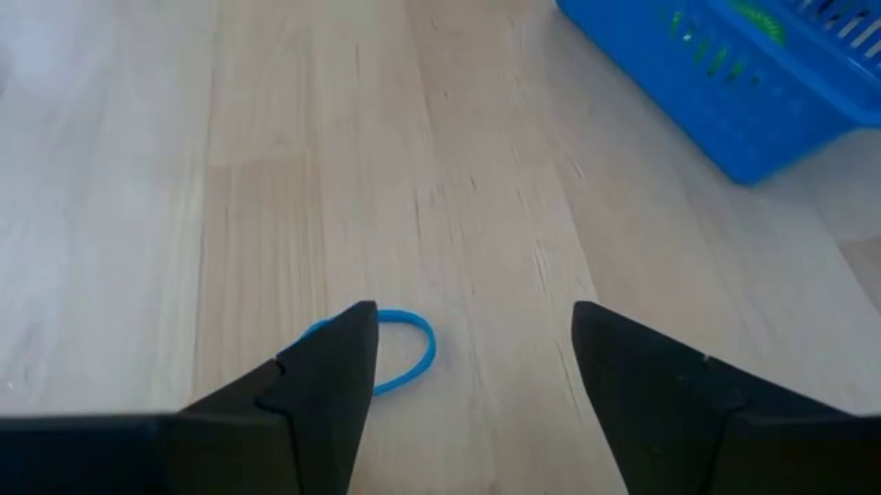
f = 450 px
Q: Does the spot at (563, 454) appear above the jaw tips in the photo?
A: Nope.
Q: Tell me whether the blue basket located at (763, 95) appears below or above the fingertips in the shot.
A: Above.
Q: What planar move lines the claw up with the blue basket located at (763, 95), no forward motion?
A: 9.1 cm right; 5.0 cm up.
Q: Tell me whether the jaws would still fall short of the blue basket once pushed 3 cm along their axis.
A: Yep.
